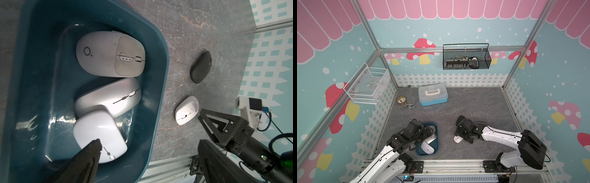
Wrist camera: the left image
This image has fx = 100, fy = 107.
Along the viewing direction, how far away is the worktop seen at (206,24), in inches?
12.8 in
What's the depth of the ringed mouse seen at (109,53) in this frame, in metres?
0.142 m
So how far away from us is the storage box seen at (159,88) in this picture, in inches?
7.0 in
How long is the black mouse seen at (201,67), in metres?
0.101 m
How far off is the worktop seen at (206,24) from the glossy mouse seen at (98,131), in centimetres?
40.1 cm
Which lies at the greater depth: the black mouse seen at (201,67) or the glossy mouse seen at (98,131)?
the black mouse
